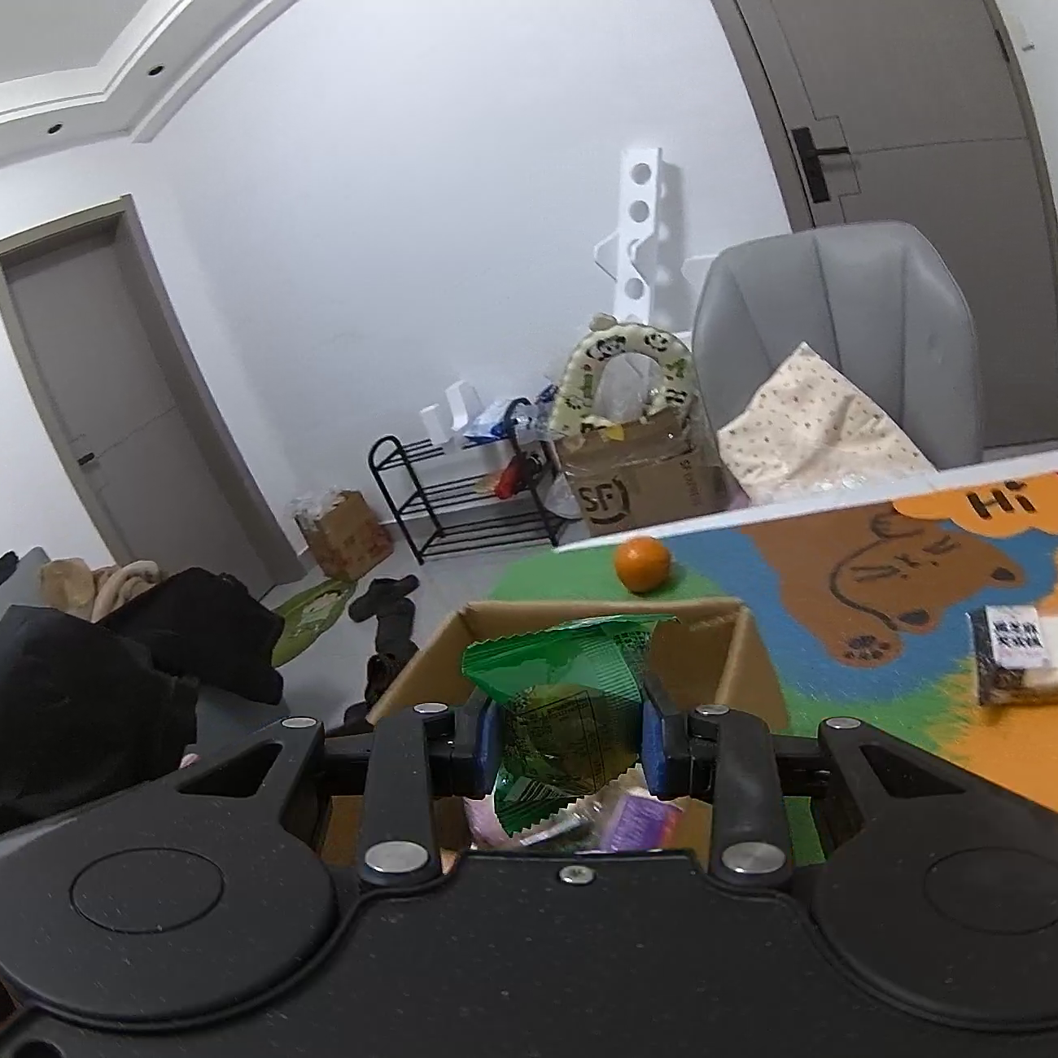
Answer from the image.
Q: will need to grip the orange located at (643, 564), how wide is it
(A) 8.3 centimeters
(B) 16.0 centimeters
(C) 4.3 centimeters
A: (C)
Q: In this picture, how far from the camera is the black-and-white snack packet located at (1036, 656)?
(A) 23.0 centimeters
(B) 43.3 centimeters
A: (A)
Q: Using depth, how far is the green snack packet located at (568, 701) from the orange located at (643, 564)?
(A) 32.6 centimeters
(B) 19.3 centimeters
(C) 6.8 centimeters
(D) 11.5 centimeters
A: (A)
